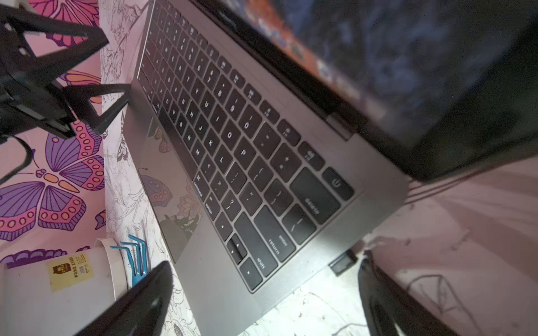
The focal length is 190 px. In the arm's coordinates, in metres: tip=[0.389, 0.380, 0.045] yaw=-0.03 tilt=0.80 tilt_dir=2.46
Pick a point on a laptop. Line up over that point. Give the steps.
Laptop: at (292, 103)
Where the gripper would land: (290, 255)
Gap right in the image ≈ 0.002 m
Gap up in the image ≈ 0.084 m
Image right, in the arm's axes = (cos(yaw), sin(yaw)) = (cos(-0.03), sin(-0.03)) = (1.000, -0.030)
Image up, in the arm's axes = (-sin(yaw), cos(yaw)) = (0.030, 1.000)
Move = gap right · image right + gap up · image up = 0.002 · (1.000, -0.030) + 0.084 · (0.030, 1.000) = (0.005, 0.084) m
Target = tip + move = (0.389, 0.380) + (0.005, 0.084) = (0.394, 0.464) m
Length of the move = √(0.005² + 0.084²) = 0.084 m
Lined up to begin with (within 0.02 m)? 0.084 ≥ 0.02, so no
